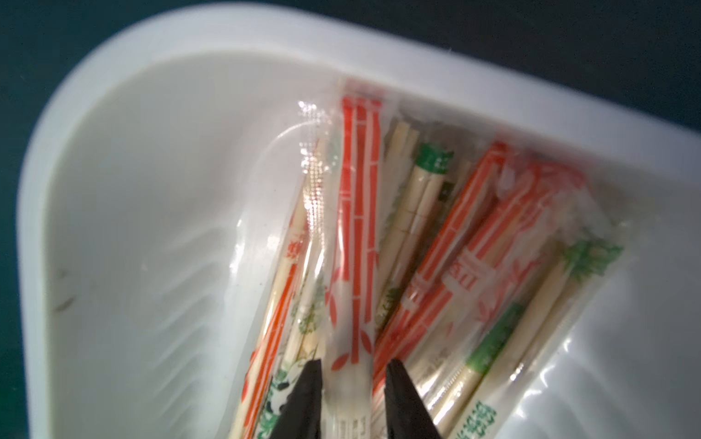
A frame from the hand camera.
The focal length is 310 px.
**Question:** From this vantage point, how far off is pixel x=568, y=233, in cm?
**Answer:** 8.7 centimetres

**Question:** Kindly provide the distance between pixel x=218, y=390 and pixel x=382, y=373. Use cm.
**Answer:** 9.4 centimetres

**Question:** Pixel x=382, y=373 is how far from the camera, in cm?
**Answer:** 9.8 centimetres

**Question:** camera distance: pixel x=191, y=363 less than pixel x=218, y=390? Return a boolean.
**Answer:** true

